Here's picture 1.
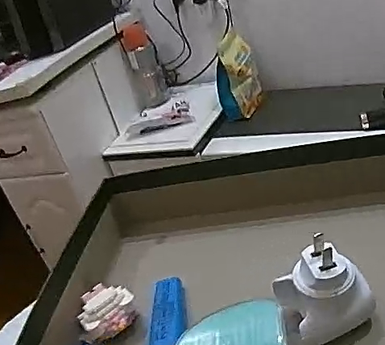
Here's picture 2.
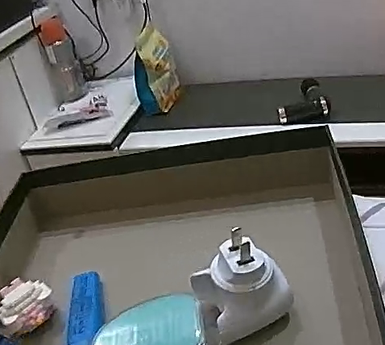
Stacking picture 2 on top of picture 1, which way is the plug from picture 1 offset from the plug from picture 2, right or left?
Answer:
Right
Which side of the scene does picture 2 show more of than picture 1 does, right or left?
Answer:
Right
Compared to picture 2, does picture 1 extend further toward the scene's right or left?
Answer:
Left
